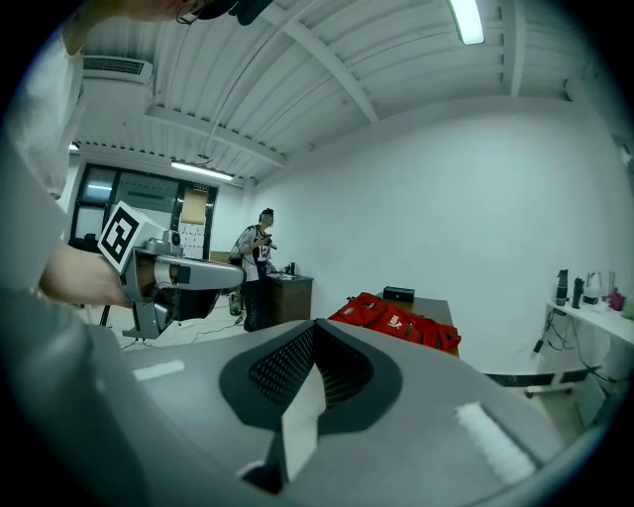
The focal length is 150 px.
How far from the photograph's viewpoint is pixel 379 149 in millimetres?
1411

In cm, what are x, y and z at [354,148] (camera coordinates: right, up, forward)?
(46.3, 129.0, 164.1)

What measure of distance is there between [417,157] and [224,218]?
4.209 meters

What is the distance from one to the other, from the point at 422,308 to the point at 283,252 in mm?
2068

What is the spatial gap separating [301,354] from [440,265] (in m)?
1.379

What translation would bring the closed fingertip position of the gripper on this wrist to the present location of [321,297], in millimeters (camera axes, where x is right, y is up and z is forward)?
(59, -542, 1739)

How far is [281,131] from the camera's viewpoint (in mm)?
1966

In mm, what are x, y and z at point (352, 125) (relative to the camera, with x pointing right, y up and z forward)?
(485, 1749, 1702)

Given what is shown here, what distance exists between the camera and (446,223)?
997mm

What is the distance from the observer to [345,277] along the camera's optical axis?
163.6 centimetres

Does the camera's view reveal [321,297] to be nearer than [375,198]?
No

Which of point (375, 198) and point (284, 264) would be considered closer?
point (375, 198)

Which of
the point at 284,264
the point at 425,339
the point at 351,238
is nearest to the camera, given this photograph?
the point at 425,339

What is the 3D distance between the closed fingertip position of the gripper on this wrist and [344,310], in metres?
0.558

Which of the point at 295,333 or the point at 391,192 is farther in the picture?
the point at 391,192

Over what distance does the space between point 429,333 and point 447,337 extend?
76 mm

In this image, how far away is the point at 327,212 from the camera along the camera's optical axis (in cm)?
186.9

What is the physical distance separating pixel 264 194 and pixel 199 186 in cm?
192.9

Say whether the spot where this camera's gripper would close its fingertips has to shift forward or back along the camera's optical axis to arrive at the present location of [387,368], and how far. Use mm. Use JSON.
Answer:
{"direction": "back", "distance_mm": 57}

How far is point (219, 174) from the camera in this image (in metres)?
2.540

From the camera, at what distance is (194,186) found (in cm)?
307.6

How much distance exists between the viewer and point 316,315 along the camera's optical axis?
187.7cm

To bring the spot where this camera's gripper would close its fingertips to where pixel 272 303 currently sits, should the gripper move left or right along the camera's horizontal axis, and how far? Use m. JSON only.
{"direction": "left", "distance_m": 0.542}

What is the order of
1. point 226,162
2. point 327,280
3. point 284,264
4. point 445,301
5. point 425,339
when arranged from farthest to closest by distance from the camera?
1. point 226,162
2. point 284,264
3. point 327,280
4. point 445,301
5. point 425,339

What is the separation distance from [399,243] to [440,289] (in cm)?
53.2

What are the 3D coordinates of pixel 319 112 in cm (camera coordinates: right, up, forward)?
(2.9, 182.1, 155.7)

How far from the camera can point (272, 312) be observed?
175.1 cm
